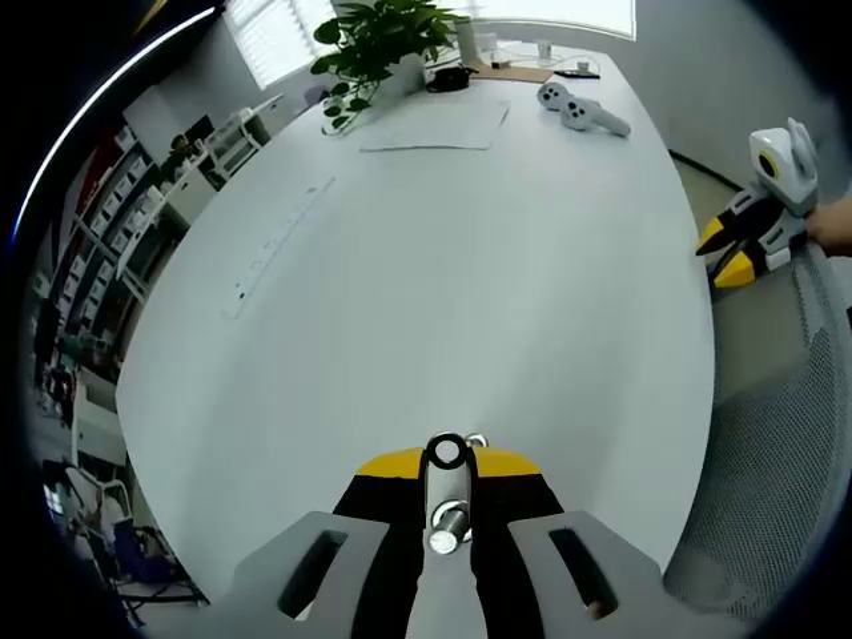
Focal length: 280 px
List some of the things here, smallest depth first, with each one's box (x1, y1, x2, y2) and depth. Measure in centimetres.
- white VR controller: [538, 83, 631, 137]; 35.0 cm
- clear plastic ruler: [222, 177, 334, 320]; 35.9 cm
- white paper sheet: [361, 96, 510, 152]; 44.9 cm

